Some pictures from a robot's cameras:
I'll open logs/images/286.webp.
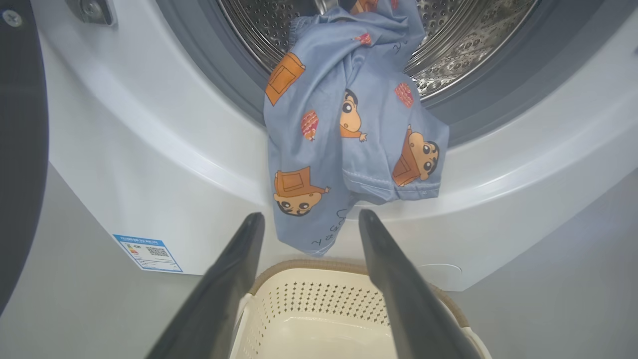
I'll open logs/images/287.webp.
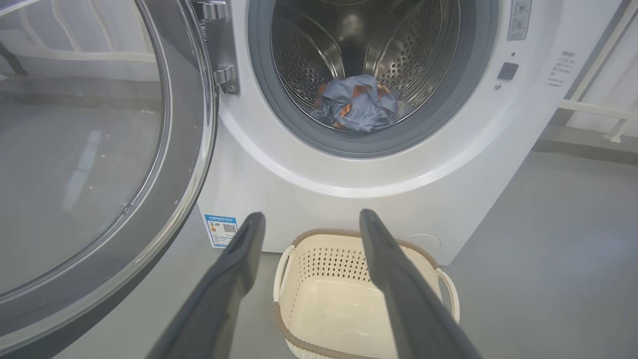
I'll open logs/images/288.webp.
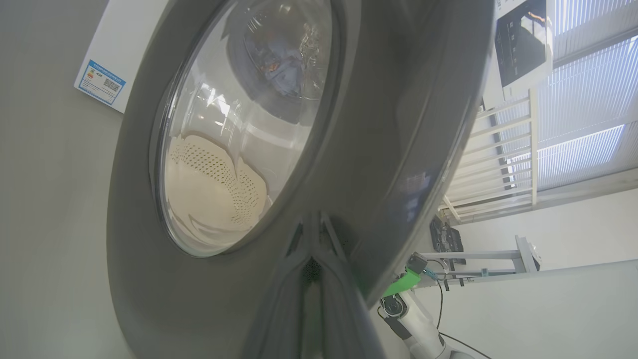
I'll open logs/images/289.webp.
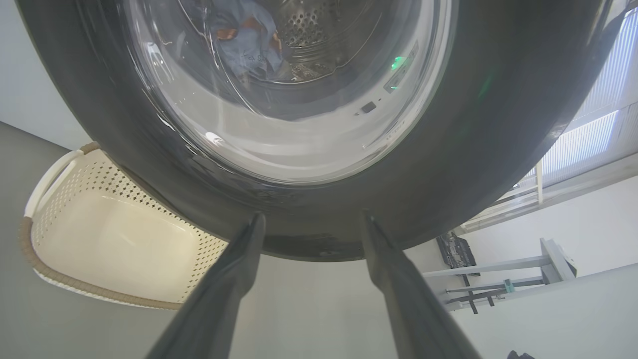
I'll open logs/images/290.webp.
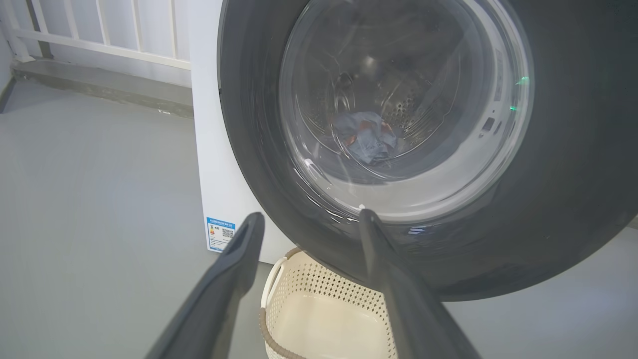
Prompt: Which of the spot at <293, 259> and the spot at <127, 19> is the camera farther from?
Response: The spot at <127, 19>.

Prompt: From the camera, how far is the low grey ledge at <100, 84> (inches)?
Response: 40.6 in.

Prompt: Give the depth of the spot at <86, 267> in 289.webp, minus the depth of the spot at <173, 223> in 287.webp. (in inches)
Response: 7.0 in.

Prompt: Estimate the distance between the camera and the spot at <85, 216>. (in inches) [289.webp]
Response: 15.8 in.

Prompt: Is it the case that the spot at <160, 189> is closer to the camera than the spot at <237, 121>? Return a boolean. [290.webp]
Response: False

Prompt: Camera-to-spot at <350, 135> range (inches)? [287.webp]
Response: 16.3 in.

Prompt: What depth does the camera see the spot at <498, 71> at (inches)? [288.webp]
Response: 17.3 in.

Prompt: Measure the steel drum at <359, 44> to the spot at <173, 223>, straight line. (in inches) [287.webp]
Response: 22.4 in.

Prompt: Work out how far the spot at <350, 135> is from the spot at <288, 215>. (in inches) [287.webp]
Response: 7.6 in.

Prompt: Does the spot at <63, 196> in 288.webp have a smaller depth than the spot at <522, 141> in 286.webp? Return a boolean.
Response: False

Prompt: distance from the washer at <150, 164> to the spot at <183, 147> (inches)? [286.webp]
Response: 1.4 in.

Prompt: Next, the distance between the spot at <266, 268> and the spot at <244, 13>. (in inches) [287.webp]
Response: 18.8 in.

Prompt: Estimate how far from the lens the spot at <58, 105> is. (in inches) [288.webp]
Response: 18.5 in.

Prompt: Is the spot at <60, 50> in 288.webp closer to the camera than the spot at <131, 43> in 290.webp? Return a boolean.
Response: True

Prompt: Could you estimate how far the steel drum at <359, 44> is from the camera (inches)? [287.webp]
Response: 23.1 in.

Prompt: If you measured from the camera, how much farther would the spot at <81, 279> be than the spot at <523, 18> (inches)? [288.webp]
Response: 2.2 in.

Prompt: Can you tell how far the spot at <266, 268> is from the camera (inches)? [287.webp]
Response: 21.1 in.

